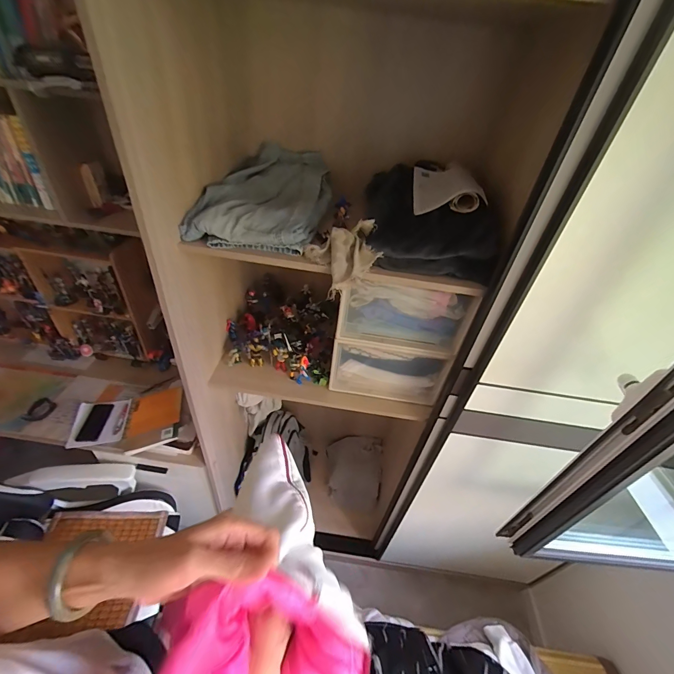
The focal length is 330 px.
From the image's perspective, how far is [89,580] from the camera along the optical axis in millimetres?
280

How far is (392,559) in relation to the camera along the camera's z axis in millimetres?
1583

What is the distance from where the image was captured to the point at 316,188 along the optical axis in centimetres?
98.1

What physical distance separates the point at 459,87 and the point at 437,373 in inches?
40.85

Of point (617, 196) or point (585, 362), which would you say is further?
point (585, 362)

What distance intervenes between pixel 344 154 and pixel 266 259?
1.00 metres

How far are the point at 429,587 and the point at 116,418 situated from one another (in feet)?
5.36

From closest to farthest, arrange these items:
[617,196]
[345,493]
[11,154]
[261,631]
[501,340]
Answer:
1. [261,631]
2. [617,196]
3. [501,340]
4. [11,154]
5. [345,493]

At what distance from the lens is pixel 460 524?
126.2 cm

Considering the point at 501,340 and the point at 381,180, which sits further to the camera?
the point at 381,180

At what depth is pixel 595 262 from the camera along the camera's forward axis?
0.60 m

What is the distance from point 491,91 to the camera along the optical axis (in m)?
1.21

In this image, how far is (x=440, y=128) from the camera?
1.38 meters

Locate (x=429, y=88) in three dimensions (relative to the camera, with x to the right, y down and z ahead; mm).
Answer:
(338, -903, 1213)

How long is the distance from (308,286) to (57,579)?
113.9cm

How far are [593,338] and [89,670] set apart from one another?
0.93 metres

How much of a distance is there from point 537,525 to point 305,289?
104.8 cm

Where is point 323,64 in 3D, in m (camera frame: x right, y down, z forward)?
(-0.043, -0.841, 1.029)

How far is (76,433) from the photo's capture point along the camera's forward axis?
124.8 centimetres

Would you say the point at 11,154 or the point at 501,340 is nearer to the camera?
the point at 501,340

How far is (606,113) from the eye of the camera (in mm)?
488

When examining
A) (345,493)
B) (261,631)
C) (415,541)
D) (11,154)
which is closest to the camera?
(261,631)

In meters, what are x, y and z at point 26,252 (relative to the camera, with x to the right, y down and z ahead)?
(-1.193, -0.324, 1.282)
